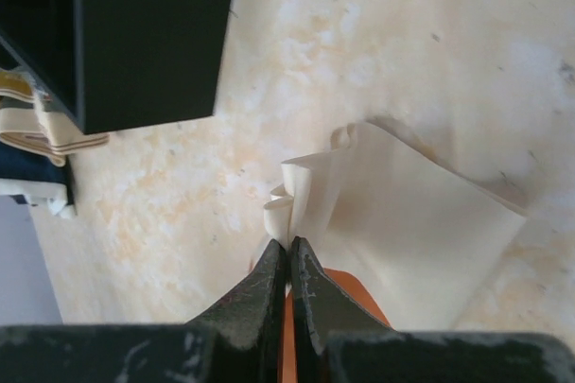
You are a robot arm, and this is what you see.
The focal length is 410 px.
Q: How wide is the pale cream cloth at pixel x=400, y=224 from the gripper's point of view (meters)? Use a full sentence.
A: Width-wise, the pale cream cloth at pixel x=400, y=224 comes in at 0.085 meters.
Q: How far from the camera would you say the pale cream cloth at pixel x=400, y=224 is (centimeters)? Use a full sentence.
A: The z-distance from the camera to the pale cream cloth at pixel x=400, y=224 is 17.2 centimeters.
